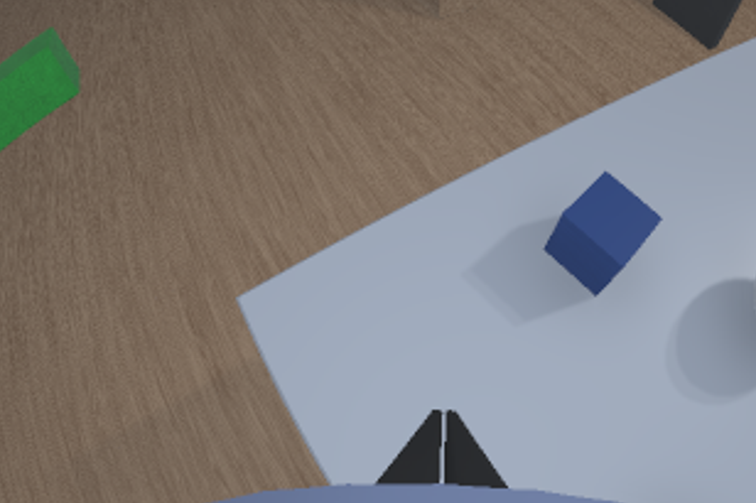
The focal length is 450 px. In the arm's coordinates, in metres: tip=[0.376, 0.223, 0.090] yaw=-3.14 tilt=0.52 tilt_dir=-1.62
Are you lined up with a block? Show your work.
Block: at (602, 231)
Where the gripper would land: (439, 428)
Error right in the picture ≈ 0.072 m
Error up in the picture ≈ 0.087 m
Picture right, in the arm's axes = (cos(yaw), sin(yaw)) = (cos(-3.14), sin(-3.14)) = (-1.000, -0.002)
Picture up, in the arm's axes = (-sin(yaw), cos(yaw)) = (0.002, -1.000)
Move = error right × picture right + error up × picture up = 0.072 × (-1.000, -0.002) + 0.087 × (0.002, -1.000) = (-0.072, -0.087) m
Target = tip + move = (0.376, 0.223) + (-0.072, -0.087) = (0.304, 0.136) m
Length of the move = √((-0.072)² + (-0.087)²) = 0.113 m
Lined up (within 0.02 m)? 0.113 ≥ 0.02, so no
